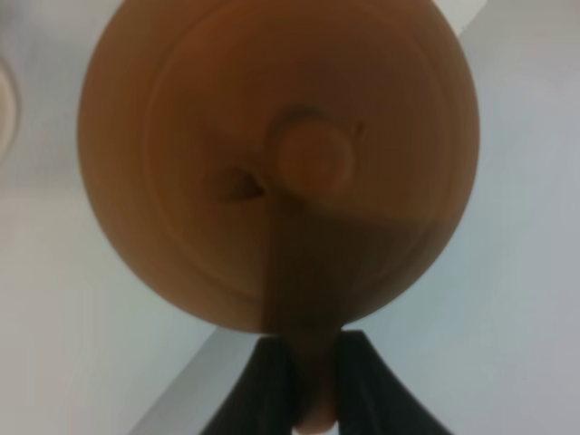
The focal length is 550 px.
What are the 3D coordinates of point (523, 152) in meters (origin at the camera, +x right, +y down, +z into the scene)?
(0.158, -0.045, 0.380)

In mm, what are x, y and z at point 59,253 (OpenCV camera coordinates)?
(-108, 16, 258)

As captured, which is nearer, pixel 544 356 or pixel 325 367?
pixel 325 367

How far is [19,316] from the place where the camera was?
0.889ft

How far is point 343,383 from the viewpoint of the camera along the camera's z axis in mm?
100

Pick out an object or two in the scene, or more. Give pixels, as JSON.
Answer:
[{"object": "brown teapot", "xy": [181, 181]}]

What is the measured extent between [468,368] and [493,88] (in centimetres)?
20.0

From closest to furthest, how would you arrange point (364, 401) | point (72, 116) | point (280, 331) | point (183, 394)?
1. point (364, 401)
2. point (280, 331)
3. point (72, 116)
4. point (183, 394)

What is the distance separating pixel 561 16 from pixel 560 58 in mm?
26

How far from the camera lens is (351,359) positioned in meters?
0.101

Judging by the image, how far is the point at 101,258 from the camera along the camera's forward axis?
0.919 ft

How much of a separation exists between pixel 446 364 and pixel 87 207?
0.932 feet

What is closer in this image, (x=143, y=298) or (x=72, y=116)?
(x=72, y=116)

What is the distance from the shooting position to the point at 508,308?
0.405 m

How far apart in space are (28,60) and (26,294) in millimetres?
123

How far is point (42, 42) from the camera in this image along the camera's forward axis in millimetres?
185

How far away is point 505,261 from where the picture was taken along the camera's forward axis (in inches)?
15.63

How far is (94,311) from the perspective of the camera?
1.010 feet
